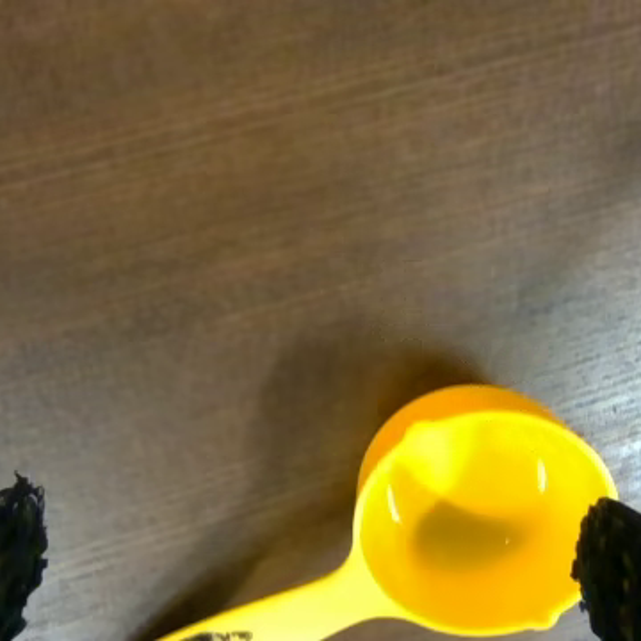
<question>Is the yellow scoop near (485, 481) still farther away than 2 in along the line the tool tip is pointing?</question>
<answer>Yes.</answer>
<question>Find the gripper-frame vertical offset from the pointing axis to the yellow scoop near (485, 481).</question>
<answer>45 mm down.</answer>
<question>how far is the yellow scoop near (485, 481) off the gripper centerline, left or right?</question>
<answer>49 mm right.</answer>
